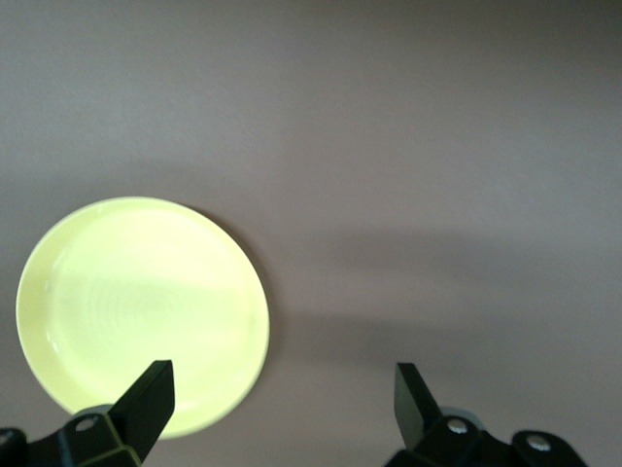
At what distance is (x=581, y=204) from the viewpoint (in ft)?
0.943

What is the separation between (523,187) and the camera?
28.5 cm

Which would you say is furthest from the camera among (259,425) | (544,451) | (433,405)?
(259,425)

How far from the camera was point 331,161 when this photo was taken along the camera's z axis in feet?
0.917

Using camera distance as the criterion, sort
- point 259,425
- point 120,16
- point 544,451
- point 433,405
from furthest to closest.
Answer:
point 259,425 > point 120,16 > point 433,405 > point 544,451

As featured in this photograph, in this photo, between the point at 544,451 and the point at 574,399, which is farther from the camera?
the point at 574,399

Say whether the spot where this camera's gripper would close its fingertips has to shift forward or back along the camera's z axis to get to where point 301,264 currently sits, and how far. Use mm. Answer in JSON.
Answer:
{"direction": "forward", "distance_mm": 126}

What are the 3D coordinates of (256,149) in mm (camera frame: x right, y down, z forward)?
(-42, -63, 277)

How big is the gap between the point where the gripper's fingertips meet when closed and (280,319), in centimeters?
13.2

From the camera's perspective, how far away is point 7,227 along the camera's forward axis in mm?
282

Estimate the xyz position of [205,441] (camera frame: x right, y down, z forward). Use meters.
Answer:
(-0.089, 0.170, 0.308)

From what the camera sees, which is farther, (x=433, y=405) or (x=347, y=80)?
(x=347, y=80)

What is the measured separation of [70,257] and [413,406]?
0.884ft

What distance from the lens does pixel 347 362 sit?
301mm

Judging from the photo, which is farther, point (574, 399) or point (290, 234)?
point (574, 399)

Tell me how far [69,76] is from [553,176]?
14.39 inches

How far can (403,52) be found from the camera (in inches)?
10.63

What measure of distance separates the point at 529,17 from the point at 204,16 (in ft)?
0.764

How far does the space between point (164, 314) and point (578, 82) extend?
35.7 centimetres

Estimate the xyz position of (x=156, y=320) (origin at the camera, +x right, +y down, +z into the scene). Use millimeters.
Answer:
(-121, 66, 290)

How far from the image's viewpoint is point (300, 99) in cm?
27.3

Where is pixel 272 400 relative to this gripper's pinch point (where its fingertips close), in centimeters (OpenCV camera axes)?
(-2.2, 7.4, 14.0)

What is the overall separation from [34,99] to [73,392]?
8.73 inches

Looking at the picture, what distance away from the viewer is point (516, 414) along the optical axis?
0.310 metres

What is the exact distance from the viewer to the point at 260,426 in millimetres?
307

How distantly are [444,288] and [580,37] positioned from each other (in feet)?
0.682

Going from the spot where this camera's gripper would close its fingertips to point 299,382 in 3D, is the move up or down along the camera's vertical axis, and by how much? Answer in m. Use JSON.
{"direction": "down", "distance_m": 0.059}
